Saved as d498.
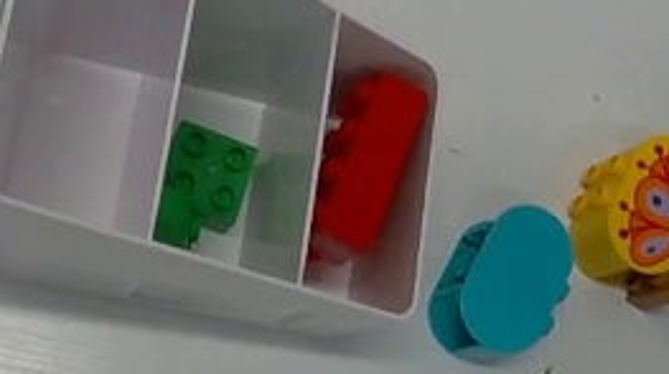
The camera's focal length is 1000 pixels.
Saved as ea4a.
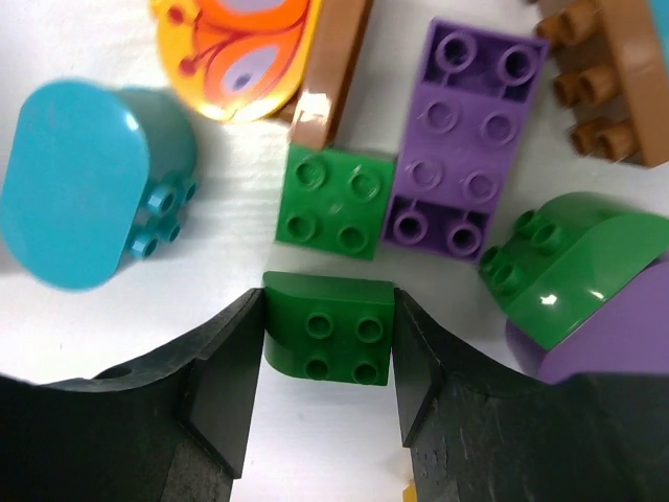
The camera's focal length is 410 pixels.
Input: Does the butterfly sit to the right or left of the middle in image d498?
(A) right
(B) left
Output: A
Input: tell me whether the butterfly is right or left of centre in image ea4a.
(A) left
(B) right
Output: A
